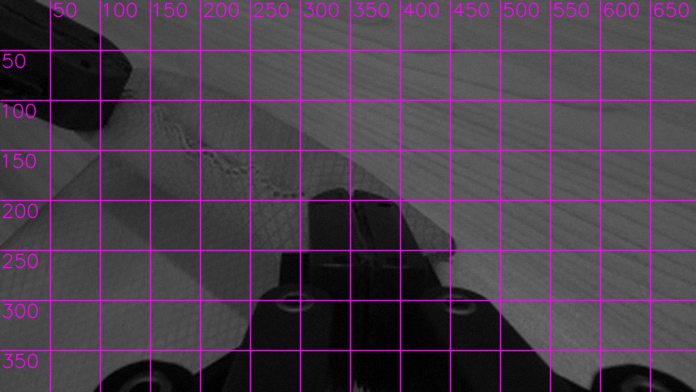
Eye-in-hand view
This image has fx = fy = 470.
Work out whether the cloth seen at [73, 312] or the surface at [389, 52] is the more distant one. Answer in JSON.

{"answer": "surface at [389, 52]"}

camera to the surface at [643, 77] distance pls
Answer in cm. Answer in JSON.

{"answer_cm": 18.2}

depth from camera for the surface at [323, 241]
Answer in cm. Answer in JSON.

{"answer_cm": 8.4}

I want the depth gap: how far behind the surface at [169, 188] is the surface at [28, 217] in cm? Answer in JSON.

{"answer_cm": 4.3}

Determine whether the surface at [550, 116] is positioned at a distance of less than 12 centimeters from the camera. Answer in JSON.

{"answer": false}

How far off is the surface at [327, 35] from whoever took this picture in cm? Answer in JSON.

{"answer_cm": 20.6}

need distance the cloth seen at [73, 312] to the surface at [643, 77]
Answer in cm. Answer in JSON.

{"answer_cm": 21.7}

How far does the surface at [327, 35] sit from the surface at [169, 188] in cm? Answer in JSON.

{"answer_cm": 11.6}

